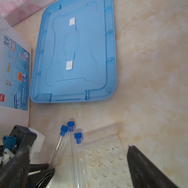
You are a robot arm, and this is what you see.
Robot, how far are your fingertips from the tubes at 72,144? The tubes at 72,144 sits 18.1 cm from the gripper's fingertips.
